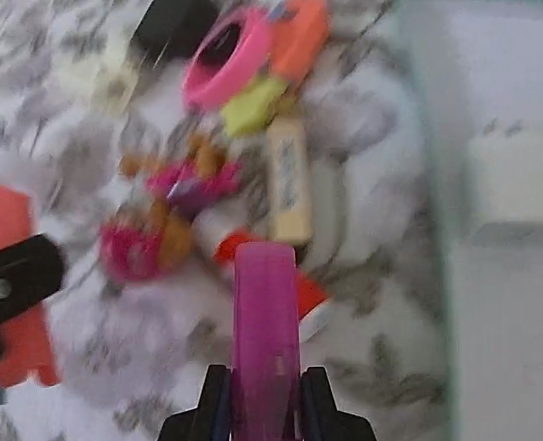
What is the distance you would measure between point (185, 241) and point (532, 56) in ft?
0.73

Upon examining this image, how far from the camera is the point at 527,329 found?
15.4 centimetres

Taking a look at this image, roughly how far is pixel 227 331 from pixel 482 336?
0.359 ft

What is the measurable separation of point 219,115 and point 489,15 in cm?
18.3

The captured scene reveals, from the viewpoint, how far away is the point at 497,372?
0.493ft

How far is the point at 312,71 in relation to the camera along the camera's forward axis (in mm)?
242

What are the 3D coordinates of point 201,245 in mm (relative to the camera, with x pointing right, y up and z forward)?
(-32, -11, 196)

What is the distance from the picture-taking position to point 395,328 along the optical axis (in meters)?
0.17

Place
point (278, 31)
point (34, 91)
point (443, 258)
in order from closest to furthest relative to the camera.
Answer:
1. point (443, 258)
2. point (278, 31)
3. point (34, 91)

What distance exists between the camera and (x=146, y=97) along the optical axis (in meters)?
0.27

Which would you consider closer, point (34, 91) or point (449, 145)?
point (449, 145)

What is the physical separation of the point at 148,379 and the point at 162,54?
0.20 metres

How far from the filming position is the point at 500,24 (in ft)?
0.75

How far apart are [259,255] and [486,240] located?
101 mm

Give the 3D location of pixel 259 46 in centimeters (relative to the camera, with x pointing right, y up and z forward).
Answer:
(-0.6, 9.2, 21.7)

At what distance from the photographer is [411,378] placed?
0.16 m

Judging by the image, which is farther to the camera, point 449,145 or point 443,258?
point 449,145

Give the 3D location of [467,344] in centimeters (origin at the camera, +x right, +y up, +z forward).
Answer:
(8.0, -4.8, 15.8)

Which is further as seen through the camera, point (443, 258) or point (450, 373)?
point (443, 258)

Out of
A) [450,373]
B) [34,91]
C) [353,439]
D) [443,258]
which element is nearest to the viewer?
[353,439]

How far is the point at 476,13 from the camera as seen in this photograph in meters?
0.23

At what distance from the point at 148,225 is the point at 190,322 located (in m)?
0.05

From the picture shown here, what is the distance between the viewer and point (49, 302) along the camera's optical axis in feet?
0.70
